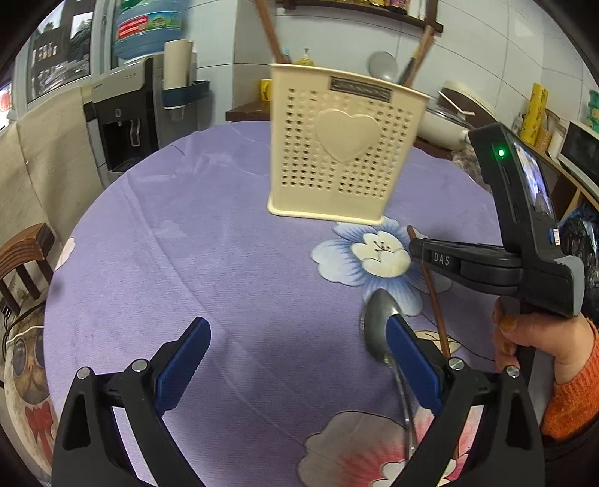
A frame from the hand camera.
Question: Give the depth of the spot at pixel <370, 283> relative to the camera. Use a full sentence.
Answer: Looking through the camera, the spot at pixel <370, 283> is about 0.191 meters away.

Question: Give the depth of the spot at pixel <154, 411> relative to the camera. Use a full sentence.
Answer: Looking through the camera, the spot at pixel <154, 411> is about 0.045 meters away.

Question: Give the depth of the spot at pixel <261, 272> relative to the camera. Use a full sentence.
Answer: Looking through the camera, the spot at pixel <261, 272> is about 0.188 meters away.

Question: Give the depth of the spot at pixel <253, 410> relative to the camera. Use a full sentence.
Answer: Looking through the camera, the spot at pixel <253, 410> is about 0.112 meters away.

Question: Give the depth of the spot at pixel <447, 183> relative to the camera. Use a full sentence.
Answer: Looking through the camera, the spot at pixel <447, 183> is about 0.349 meters away.

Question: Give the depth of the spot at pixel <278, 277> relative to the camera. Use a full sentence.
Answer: Looking through the camera, the spot at pixel <278, 277> is about 0.187 meters away.

